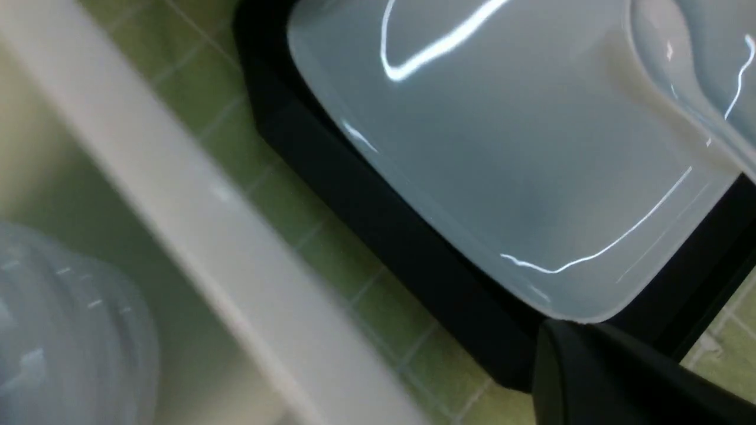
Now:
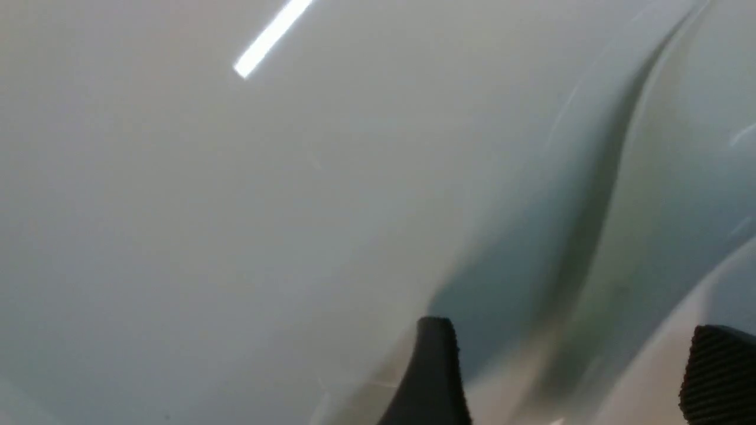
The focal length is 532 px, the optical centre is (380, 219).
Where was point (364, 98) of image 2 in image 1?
[554, 34]
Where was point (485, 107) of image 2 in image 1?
[596, 39]
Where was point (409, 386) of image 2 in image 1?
on the gripper
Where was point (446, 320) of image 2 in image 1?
on the gripper
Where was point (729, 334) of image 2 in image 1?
on the gripper
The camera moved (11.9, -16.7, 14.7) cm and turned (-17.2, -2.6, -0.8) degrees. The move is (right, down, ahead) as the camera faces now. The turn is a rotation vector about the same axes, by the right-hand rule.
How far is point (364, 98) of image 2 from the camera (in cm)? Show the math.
Match in image 1: (554, 34)
Lens distortion: small
With the camera's turn undone = (554, 34) rotated by (17.2, 2.6, 0.8) degrees = (619, -175)
Shift in y = -175 − 98 = -273 px
Pixels from centre = -175 − 219 = -394 px
Depth = (focal length × move down − pixels from centre × move ahead) / shift = (532 × (-16.7) − (-394) × 14.7) / (-273) = (-8884.4 − (-5791.8)) / (-273) = -3092.6 / (-273) = 11.3 cm
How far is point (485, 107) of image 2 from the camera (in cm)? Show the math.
Match in image 1: (596, 39)
Lens distortion: small
With the camera's turn undone = (596, 39) rotated by (17.2, 2.6, 0.8) degrees = (669, -169)
Shift in y = -169 − 107 = -276 px
Pixels from centre = -169 − 219 = -388 px
Depth = (focal length × move down − pixels from centre × move ahead) / shift = (532 × (-16.7) − (-388) × 14.7) / (-276) = (-8884.4 − (-5703.6)) / (-276) = -3180.8 / (-276) = 11.5 cm
